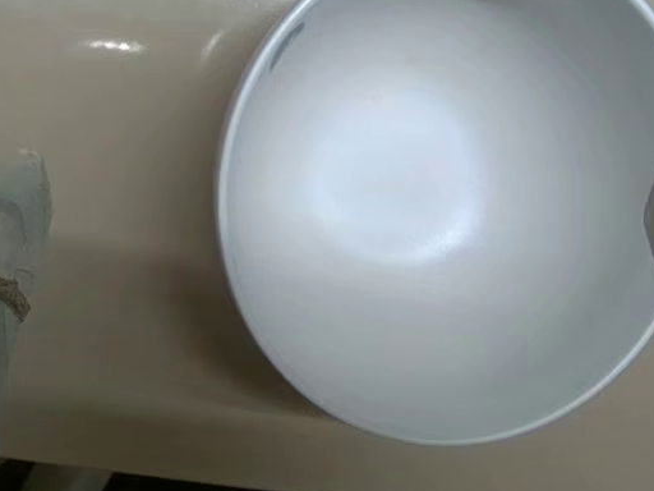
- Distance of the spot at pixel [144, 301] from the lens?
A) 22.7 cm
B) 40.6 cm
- A
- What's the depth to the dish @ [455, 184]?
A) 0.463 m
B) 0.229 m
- B
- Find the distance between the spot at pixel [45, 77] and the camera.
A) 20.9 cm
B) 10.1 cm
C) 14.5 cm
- A
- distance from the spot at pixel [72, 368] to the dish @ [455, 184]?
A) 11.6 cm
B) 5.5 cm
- A
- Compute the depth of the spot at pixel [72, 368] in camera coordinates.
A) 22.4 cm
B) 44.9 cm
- A
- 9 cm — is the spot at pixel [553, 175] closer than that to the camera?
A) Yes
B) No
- B
